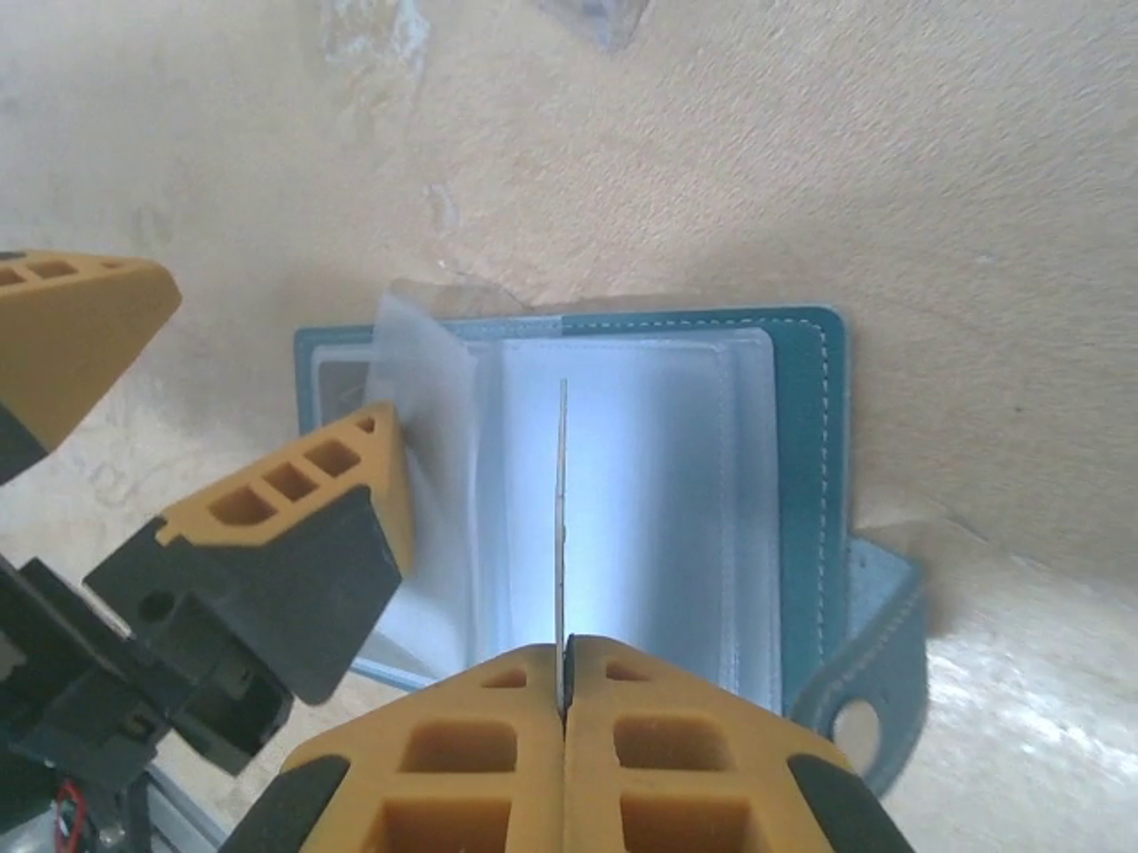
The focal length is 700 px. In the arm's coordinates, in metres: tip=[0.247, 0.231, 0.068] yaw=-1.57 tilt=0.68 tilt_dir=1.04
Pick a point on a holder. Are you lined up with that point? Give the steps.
Holder: pixel (809, 445)
Where the gripper would land if lowered straight down: (731, 561)
Error right in the image ≈ 0.014 m
Error up in the image ≈ 0.024 m
Image right, in the arm's axes = (cos(yaw), sin(yaw)) = (cos(-1.57), sin(-1.57)) = (0.001, -1.000)
Image up, in the arm's axes = (-sin(yaw), cos(yaw)) = (1.000, 0.001)
Move = error right * image right + error up * image up = 0.014 * (0.001, -1.000) + 0.024 * (1.000, 0.001) = (0.024, -0.014) m
Goal = tip + move = (0.247, 0.231) + (0.024, -0.014) = (0.271, 0.217) m
Length of the move = sqrt(0.024^2 + (-0.014)^2) = 0.028 m
Lined up (within 0.02 m)? 0.028 >= 0.02, so no
